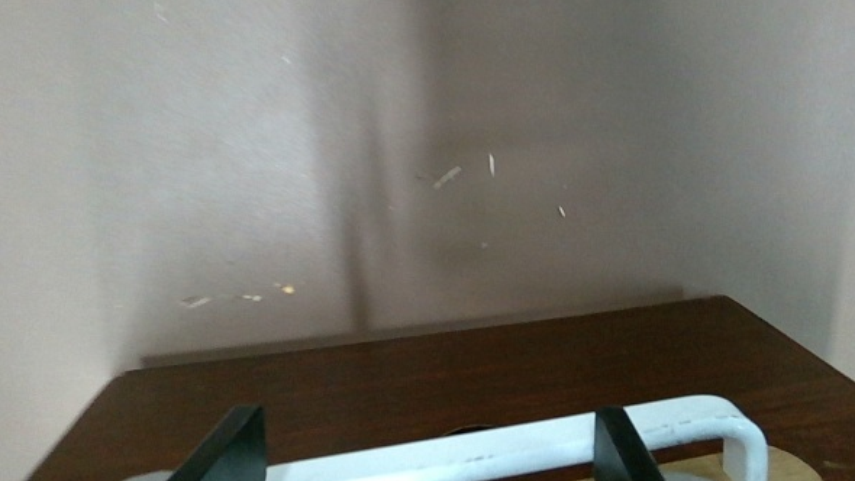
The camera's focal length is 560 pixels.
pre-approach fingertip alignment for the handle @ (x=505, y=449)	right: 0.022 m and down: 0.010 m
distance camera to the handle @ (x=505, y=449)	0.168 m
